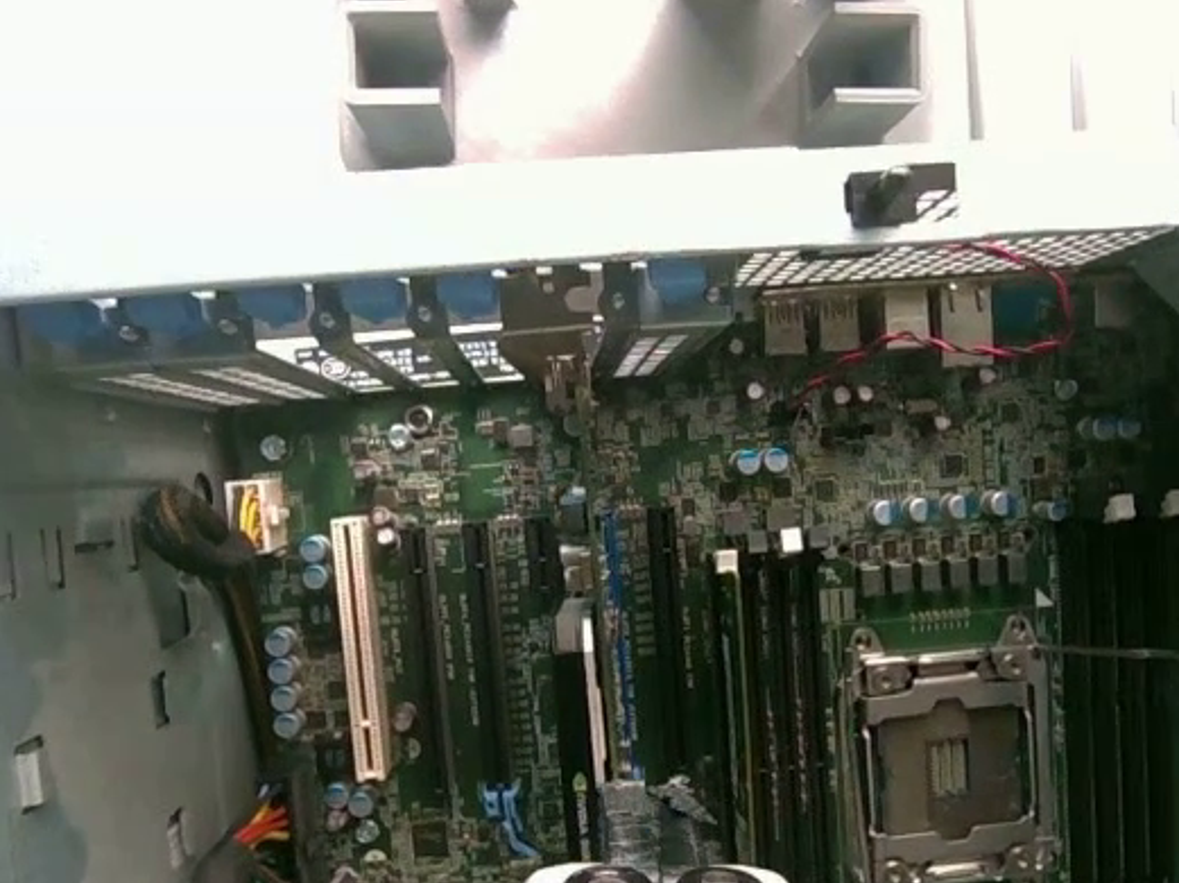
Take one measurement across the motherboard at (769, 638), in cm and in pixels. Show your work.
Real span ≈ 29.3 cm
Opposite edges: (264, 630), (1115, 644)
Apparent span = sqrt((1115 - 264)^2 + (644 - 630)^2) = 851 px
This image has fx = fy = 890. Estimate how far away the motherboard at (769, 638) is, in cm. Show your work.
Depth = focal length * real span / apparent span = 890 * 29.3 / 851 = 30.6 cm
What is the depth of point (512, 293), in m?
0.184
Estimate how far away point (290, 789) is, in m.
0.279
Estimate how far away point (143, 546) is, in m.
0.236
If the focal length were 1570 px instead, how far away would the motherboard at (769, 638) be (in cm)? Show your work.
Depth = focal length * real span / apparent span = 1570 * 29.3 / 851 = 54.1 cm
